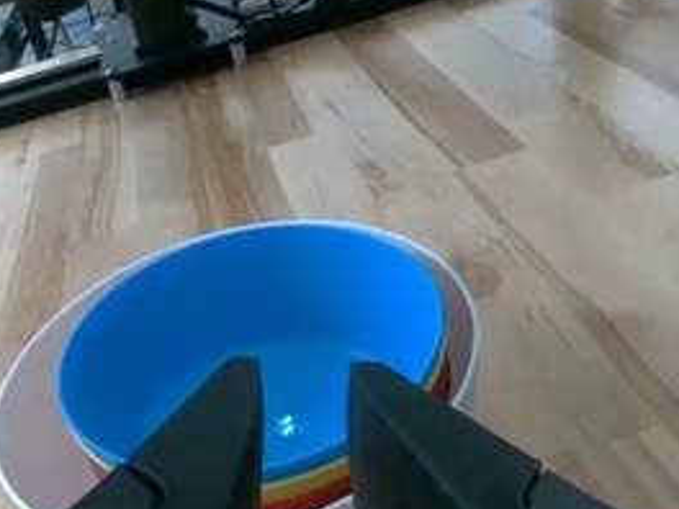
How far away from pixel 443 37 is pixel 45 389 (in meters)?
0.447

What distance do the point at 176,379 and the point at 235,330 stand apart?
3.0 centimetres

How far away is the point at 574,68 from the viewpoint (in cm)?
54.0

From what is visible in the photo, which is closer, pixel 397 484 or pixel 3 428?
pixel 397 484

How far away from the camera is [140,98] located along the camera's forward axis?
676 millimetres

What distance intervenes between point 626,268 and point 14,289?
309 mm

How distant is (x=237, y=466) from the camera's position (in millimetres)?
75

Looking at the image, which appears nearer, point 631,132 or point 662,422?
point 662,422

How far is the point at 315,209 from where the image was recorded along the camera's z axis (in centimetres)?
45.3

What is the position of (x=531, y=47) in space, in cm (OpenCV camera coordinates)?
(12.7, -14.0, 58.5)

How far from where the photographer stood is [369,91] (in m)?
0.579

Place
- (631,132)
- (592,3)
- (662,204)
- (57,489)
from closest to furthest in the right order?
(57,489) < (662,204) < (631,132) < (592,3)

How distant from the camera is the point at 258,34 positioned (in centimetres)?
70.3

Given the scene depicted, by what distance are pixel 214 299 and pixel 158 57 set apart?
1.362 ft

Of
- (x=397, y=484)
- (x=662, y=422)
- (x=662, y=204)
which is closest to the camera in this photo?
(x=397, y=484)

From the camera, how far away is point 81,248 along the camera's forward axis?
470mm

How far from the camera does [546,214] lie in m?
0.404

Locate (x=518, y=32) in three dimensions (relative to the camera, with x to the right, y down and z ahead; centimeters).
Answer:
(12.4, -15.8, 61.4)

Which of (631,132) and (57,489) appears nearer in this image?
(57,489)

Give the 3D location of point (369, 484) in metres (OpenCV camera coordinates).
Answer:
(0.003, 0.026, 0.094)

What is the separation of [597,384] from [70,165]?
41.0cm

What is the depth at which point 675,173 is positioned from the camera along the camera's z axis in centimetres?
41.3

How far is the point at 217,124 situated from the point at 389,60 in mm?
137
